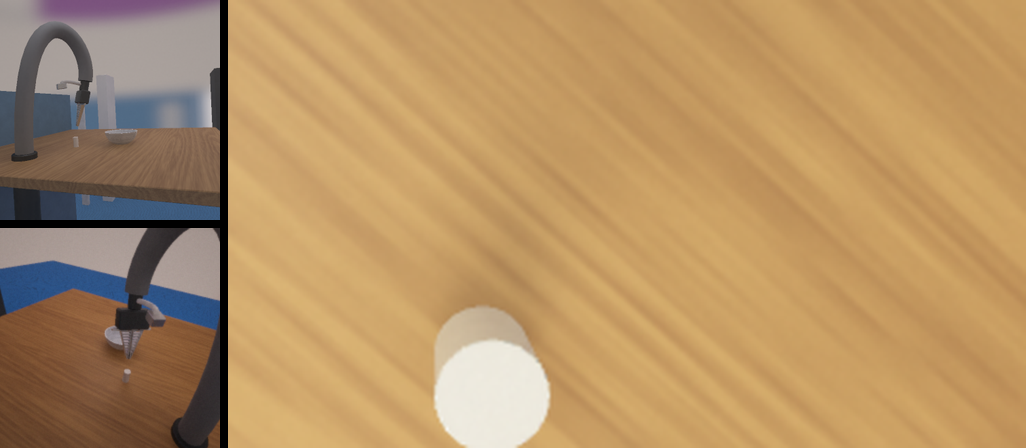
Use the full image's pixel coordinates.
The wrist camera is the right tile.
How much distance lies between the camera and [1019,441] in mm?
281

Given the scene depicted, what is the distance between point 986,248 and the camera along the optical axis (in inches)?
10.87

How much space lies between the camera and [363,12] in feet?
0.807

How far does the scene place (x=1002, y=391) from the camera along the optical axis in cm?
28.0

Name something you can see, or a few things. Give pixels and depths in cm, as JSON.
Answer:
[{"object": "cylinder", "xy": [488, 380], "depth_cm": 21.3}]

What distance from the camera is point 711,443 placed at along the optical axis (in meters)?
0.268

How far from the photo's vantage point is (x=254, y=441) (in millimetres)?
248

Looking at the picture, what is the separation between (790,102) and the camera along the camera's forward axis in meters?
0.265
